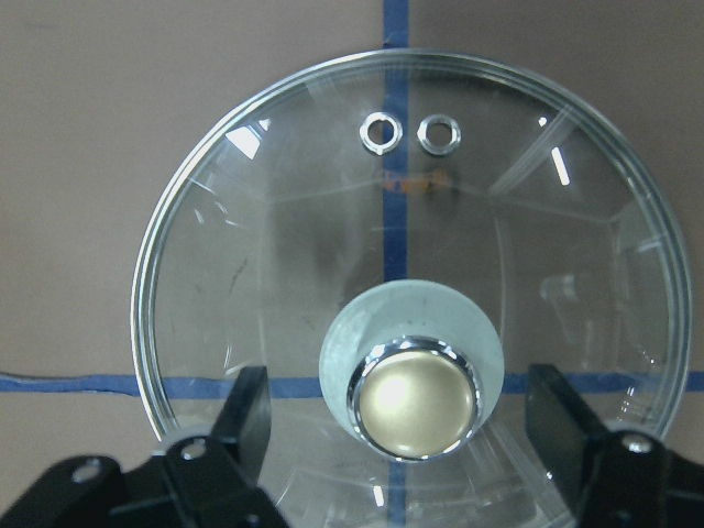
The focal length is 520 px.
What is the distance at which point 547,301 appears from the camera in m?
0.224

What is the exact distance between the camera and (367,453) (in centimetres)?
24.1

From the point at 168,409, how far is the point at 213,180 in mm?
108

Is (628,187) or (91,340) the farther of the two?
(91,340)

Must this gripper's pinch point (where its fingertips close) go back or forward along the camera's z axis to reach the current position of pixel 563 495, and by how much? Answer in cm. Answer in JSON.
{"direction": "back", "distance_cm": 3.7}

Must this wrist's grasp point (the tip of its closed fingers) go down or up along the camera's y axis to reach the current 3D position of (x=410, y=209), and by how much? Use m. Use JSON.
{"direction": "up", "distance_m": 0.061}

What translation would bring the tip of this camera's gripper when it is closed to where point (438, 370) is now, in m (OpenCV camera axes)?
(0.013, -0.004, 0.004)

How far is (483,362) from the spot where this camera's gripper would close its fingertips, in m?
0.039

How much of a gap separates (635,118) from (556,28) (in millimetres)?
48

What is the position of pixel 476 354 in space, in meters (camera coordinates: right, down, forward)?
(0.041, 0.032, 0.180)

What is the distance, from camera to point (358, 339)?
180mm

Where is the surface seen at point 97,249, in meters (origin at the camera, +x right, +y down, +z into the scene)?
(-0.115, -0.006, 0.224)

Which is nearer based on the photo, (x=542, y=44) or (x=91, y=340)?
(x=542, y=44)

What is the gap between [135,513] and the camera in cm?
9.6

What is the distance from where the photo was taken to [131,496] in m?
0.098

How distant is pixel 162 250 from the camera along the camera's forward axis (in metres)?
0.222

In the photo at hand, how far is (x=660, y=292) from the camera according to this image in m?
0.222

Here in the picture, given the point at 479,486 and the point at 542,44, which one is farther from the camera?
the point at 479,486

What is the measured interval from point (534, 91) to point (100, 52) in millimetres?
175

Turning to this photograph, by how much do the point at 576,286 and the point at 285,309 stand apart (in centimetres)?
12.7

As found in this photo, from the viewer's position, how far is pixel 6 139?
214 millimetres

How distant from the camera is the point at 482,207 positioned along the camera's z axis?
0.708 ft

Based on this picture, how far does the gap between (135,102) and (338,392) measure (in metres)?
0.142

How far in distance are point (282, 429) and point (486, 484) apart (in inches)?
3.94

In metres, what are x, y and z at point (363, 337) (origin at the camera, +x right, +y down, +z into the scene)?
(0.001, 0.026, 0.179)
